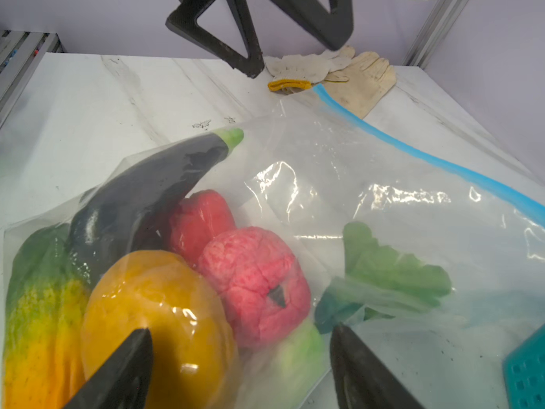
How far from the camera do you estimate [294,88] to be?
42.0 centimetres

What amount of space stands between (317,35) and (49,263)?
178mm

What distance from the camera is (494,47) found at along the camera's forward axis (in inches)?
19.43

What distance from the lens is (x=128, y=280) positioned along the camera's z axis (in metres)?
0.10

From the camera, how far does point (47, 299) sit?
122mm

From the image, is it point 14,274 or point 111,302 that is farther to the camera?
point 14,274

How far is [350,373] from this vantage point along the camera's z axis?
8.7 cm

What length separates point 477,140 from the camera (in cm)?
45.6

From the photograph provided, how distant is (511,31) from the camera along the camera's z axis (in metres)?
0.47

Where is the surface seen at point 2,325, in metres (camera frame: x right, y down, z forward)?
(-0.199, 0.084, 0.175)

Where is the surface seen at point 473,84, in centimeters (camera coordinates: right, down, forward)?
(36.4, -20.9, 52.8)

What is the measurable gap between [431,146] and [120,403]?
1.523ft

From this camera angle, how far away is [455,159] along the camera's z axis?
41.6 centimetres

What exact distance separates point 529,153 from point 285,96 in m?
0.39

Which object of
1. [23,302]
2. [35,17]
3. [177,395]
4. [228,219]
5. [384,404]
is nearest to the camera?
[384,404]

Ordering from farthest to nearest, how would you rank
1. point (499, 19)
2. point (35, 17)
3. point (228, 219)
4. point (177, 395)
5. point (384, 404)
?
point (499, 19) > point (35, 17) > point (228, 219) > point (177, 395) > point (384, 404)

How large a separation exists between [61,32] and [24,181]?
327 mm

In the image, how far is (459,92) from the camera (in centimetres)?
55.3

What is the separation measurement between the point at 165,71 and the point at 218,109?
12.2 centimetres

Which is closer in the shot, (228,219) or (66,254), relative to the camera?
(66,254)

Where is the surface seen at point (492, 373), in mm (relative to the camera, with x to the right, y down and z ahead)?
(175, 127, 248)

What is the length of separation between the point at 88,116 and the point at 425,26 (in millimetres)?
652

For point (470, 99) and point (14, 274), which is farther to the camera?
point (470, 99)
